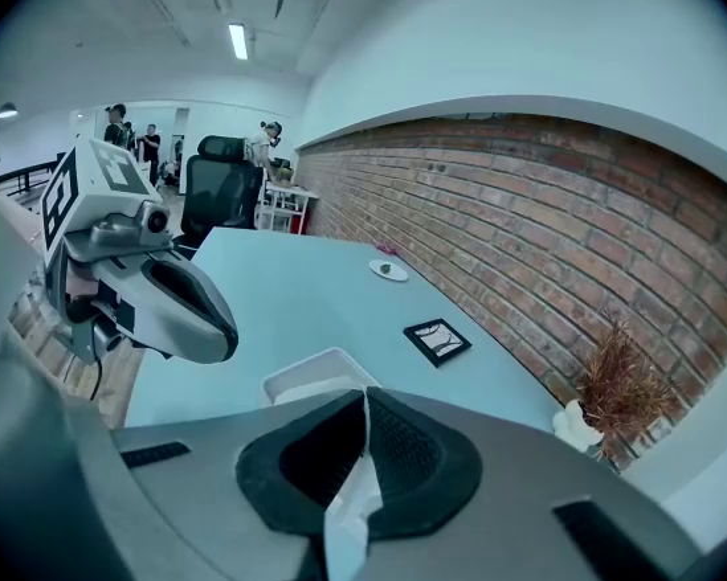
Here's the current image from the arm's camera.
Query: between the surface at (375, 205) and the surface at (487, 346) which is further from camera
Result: The surface at (375, 205)
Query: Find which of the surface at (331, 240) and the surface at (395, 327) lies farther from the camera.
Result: The surface at (331, 240)
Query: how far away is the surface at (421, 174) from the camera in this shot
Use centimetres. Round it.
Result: Around 82 centimetres
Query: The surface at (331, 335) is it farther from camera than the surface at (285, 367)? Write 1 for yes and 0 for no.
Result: 1
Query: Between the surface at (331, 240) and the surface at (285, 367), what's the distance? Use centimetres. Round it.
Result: Around 69 centimetres
